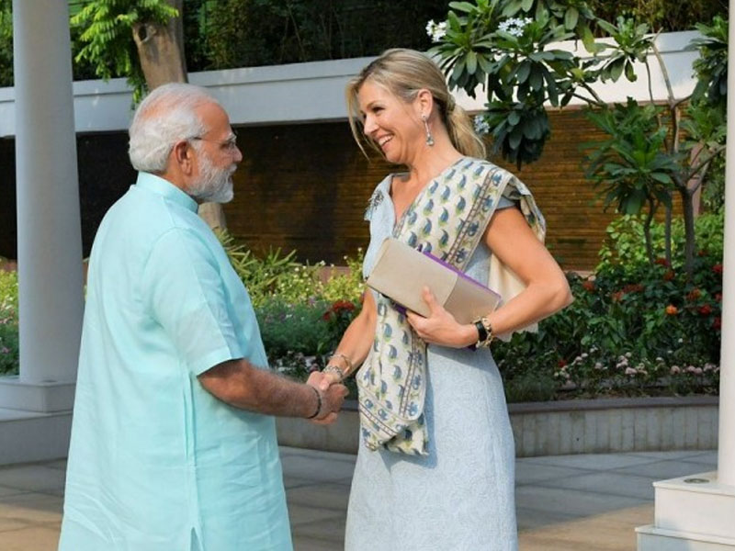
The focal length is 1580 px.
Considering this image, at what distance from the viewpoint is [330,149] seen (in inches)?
800

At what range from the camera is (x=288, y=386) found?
3.48 metres

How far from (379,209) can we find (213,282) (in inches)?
28.8

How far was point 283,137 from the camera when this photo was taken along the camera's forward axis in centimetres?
2094

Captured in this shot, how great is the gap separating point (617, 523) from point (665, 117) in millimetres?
8985

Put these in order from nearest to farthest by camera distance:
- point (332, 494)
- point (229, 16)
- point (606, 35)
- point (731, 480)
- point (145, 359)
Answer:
point (145, 359) → point (731, 480) → point (332, 494) → point (606, 35) → point (229, 16)

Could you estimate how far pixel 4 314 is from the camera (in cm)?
1562

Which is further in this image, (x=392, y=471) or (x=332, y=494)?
(x=332, y=494)

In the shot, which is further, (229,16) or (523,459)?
(229,16)

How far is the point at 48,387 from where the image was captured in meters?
10.1

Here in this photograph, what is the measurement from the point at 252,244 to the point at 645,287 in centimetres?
994

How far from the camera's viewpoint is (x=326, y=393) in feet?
12.1

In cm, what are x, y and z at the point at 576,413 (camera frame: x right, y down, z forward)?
(134, 89, 1016)

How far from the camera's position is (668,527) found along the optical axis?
567 cm

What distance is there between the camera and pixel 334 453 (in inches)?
404

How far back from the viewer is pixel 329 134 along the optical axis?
20.4m

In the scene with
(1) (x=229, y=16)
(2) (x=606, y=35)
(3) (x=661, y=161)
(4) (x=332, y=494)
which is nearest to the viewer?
(4) (x=332, y=494)

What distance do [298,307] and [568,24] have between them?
4.59m

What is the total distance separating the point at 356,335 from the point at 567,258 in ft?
44.6

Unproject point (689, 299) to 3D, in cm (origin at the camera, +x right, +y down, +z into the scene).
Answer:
(237, 18, 1166)

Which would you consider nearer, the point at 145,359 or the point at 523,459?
the point at 145,359

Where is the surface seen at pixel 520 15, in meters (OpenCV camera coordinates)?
(1.24, -2.12, 12.87)

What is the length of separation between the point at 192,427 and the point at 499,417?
801 mm
